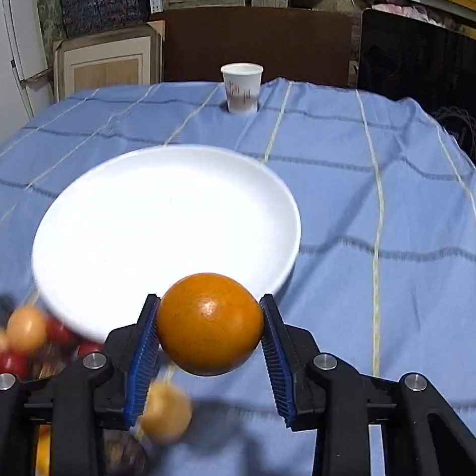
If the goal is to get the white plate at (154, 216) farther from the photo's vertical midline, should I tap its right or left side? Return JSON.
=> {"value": "right"}
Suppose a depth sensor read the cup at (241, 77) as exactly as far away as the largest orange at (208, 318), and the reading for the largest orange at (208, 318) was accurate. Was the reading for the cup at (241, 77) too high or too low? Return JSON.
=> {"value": "too low"}
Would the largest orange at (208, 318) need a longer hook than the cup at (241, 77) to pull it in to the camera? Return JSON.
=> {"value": "no"}
